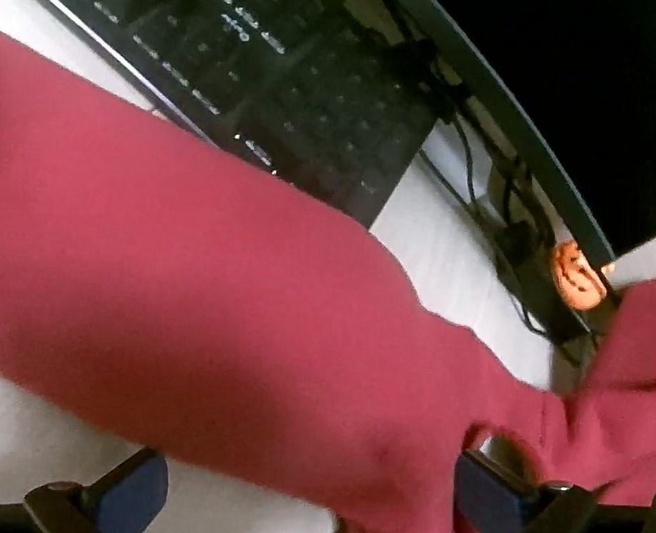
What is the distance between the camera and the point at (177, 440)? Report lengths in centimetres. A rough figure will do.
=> 16 cm
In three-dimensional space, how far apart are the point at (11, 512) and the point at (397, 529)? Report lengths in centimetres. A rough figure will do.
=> 15 cm
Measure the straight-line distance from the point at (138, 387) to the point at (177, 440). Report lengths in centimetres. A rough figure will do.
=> 2 cm
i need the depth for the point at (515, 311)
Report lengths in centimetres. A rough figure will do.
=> 36 cm
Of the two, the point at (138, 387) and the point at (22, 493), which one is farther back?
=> the point at (138, 387)
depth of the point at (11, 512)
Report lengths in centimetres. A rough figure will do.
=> 8 cm
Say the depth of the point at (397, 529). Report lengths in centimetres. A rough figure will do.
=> 19 cm
